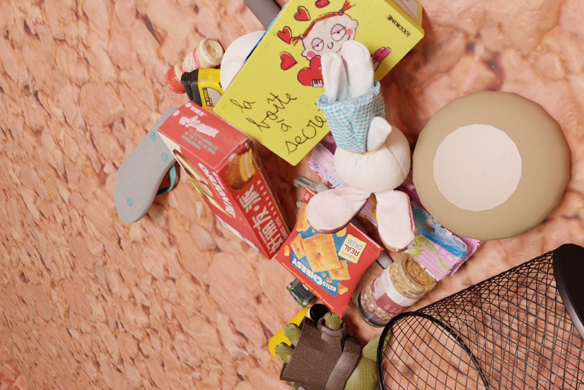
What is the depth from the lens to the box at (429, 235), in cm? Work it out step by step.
Edge pixels: (322, 137), (463, 263)
Actual span across the line of sight ≈ 22.5 cm
Span in pixels = √((463 − 322)² + (263 − 137)²) = 189 px
Focal length ≈ 500 px
Depth = focal length × actual span ÷ span in pixels = 500 × 22.5 ÷ 189 = 59.5 cm
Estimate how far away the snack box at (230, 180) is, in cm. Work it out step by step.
Edge pixels: (178, 107), (276, 253)
Actual span across the line of sight ≈ 23.6 cm
Span in pixels = √((276 − 178)² + (253 − 107)²) = 176 px
Depth = focal length × actual span ÷ span in pixels = 500 × 23.6 ÷ 176 = 67.0 cm
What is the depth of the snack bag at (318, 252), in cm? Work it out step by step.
Edge pixels: (304, 193), (381, 252)
Actual span across the line of sight ≈ 13.1 cm
Span in pixels = √((381 − 304)² + (252 − 193)²) = 97 px
Depth = focal length × actual span ÷ span in pixels = 500 × 13.1 ÷ 97 = 67.5 cm
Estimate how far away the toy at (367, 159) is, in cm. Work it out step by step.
Edge pixels: (347, 40), (347, 225)
Actual span across the line of sight ≈ 18.9 cm
Span in pixels = 225 − 40 = 185 px
Depth = focal length × actual span ÷ span in pixels = 500 × 18.9 ÷ 185 = 51.1 cm
